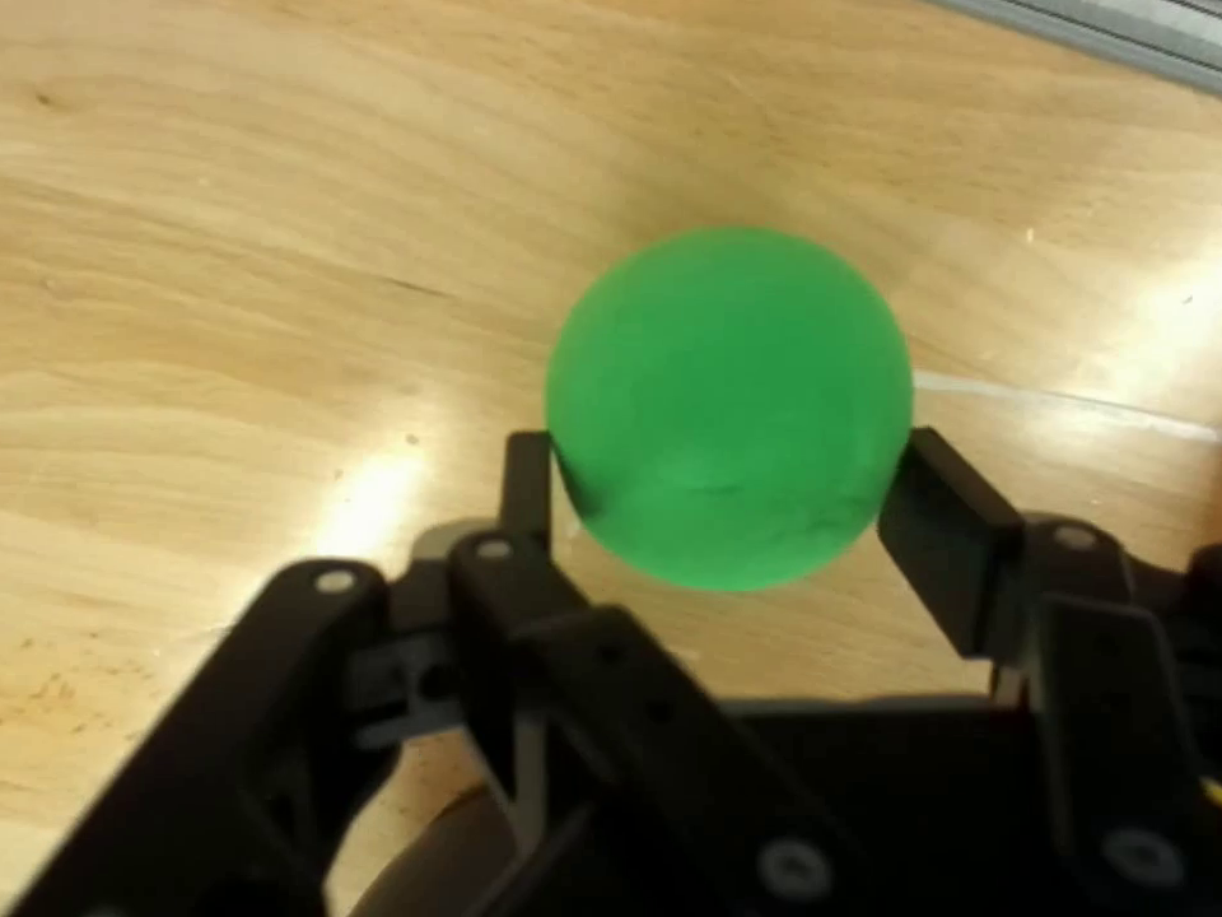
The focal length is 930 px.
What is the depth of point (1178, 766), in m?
0.08
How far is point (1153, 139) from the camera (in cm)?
16.4
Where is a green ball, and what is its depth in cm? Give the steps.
Position in the image: (731, 386)
Endpoints: (546, 408), (912, 408)
Size in pixels = 912 - 546 = 366 px
Real size ≈ 5.8 cm
Depth = focal length · real size / size in pixels = 930 · 5.8 / 366 = 14.7 cm
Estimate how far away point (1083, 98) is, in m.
0.16
